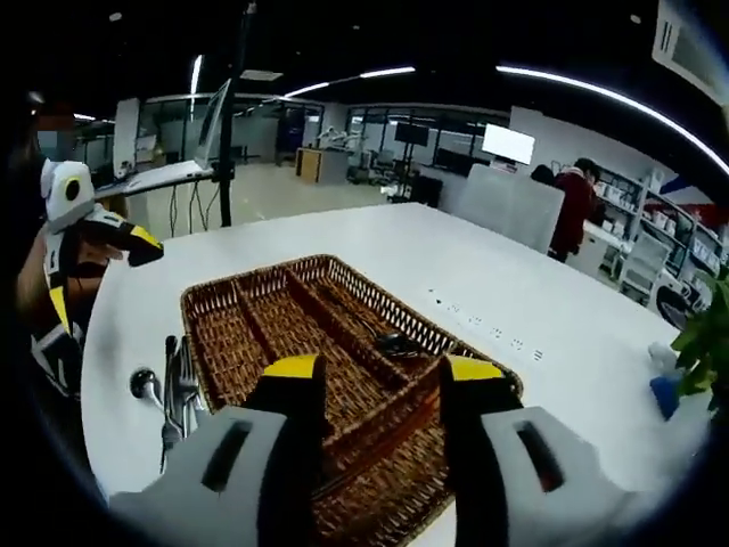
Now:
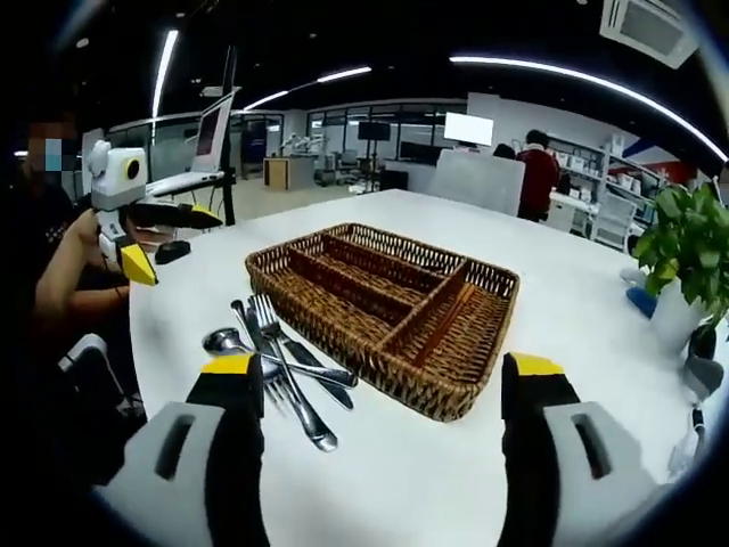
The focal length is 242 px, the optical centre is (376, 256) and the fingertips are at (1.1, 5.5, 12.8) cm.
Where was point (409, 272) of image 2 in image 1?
[370, 351]
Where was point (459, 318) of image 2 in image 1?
[417, 433]
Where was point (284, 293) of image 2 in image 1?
[202, 347]
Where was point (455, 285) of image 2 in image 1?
[429, 380]
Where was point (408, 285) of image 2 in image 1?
[366, 366]
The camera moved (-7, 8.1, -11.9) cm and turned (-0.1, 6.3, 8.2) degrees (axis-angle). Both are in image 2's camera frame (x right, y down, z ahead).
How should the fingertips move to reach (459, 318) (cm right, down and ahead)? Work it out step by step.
In image 1: (417, 433)
Lens distortion: too large to triangulate
Estimated depth ≈ 30.8 cm
Right of the camera ≈ 11.3 cm
Down from the camera ≈ 8.5 cm
From the fingertips = (right, down, depth) - fingertips = (11.3, 8.5, 30.8) - (1.1, 5.5, 12.8) = (10.2, 3.0, 18.0) cm
Between the fingers? no
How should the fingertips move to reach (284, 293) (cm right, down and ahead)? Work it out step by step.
In image 1: (202, 347)
Lens distortion: too large to triangulate
Estimated depth ≈ 26.8 cm
Right of the camera ≈ -10.9 cm
Down from the camera ≈ 4.4 cm
From the fingertips = (right, down, depth) - fingertips = (-10.9, 4.4, 26.8) - (1.1, 5.5, 12.8) = (-12.0, -1.1, 14.0) cm
Between the fingers? no
